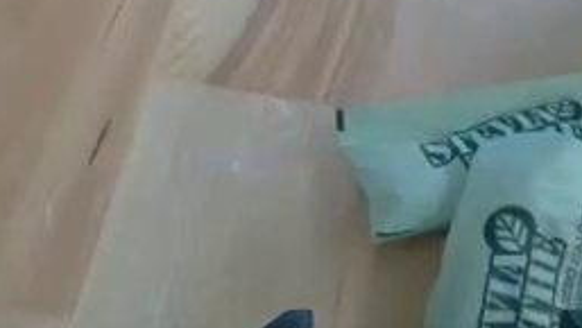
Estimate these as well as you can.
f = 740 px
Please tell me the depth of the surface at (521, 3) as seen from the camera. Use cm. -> roughly 15 centimetres
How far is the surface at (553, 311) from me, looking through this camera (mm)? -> roughly 108 millimetres
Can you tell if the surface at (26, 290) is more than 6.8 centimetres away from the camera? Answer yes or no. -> yes
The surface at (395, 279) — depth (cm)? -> roughly 12 centimetres
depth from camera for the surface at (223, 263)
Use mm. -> roughly 125 millimetres
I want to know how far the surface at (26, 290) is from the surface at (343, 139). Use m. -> roughly 0.06 metres
